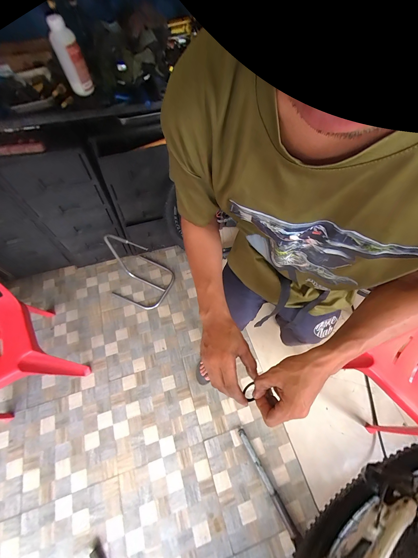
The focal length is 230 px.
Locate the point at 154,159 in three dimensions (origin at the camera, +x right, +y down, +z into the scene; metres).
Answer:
(-0.253, -0.549, 1.043)

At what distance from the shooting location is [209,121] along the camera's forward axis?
0.756 ft

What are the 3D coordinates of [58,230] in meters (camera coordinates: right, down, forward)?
(-0.801, -0.258, 1.210)

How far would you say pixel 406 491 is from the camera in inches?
16.49

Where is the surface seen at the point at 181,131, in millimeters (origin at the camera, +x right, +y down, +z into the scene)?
(-30, -165, 254)

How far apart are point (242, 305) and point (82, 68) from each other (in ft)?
3.098

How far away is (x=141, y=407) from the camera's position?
114.3cm

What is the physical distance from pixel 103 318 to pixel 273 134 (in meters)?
1.408

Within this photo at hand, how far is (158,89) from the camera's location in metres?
0.848

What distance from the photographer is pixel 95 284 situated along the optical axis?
1.456m

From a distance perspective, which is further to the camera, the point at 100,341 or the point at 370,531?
the point at 100,341

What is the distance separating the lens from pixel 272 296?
553 millimetres

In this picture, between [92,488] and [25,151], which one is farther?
[92,488]

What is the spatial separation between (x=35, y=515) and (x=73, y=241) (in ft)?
4.106

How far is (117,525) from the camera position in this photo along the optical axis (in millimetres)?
939

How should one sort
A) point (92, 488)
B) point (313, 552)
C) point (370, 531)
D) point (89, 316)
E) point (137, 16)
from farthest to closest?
point (89, 316) > point (92, 488) > point (137, 16) > point (313, 552) > point (370, 531)

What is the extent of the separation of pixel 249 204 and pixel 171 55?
1.074 metres

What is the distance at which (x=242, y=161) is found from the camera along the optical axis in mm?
246

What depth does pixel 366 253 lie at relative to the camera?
0.272 m

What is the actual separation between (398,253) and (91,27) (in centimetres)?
132.4

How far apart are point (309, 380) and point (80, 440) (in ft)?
3.999

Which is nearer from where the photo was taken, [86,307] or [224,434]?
[224,434]

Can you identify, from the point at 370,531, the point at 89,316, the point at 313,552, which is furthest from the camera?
the point at 89,316
